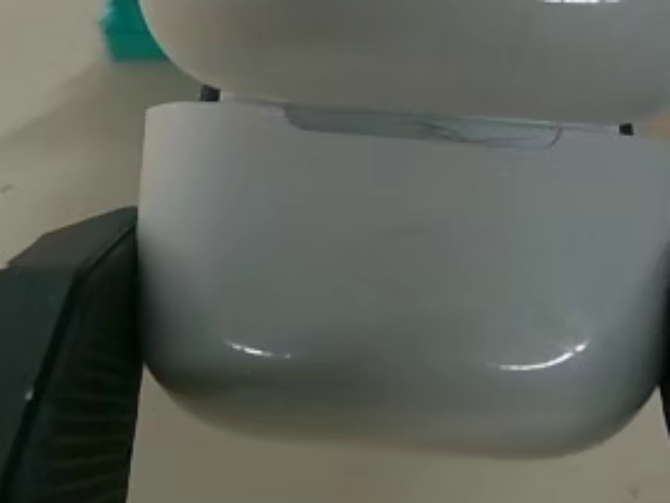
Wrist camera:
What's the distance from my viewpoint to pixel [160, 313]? 0.088 metres
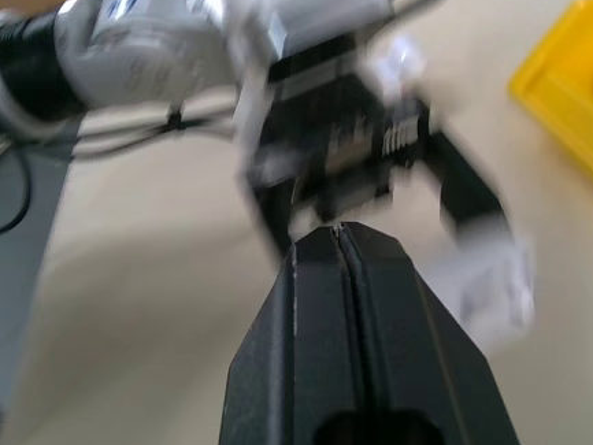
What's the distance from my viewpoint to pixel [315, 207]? 0.222 metres
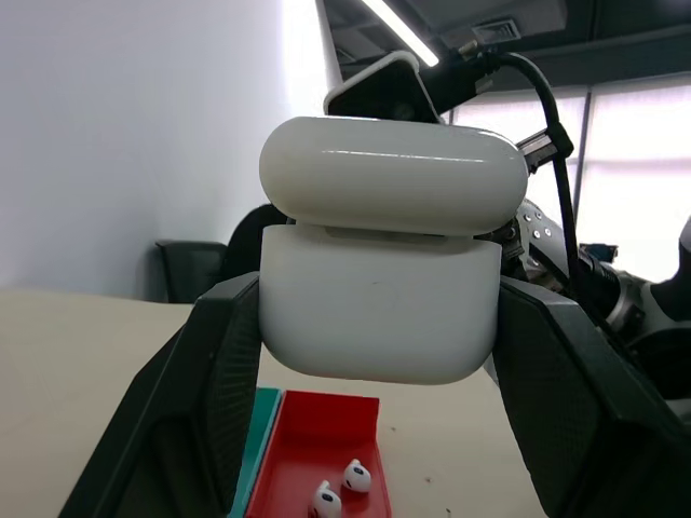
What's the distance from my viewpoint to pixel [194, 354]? 0.065 metres
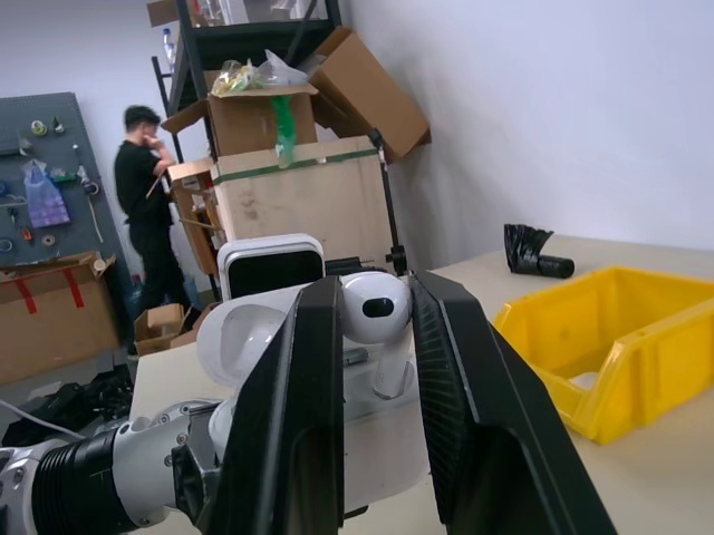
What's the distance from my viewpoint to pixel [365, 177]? 1.105 metres
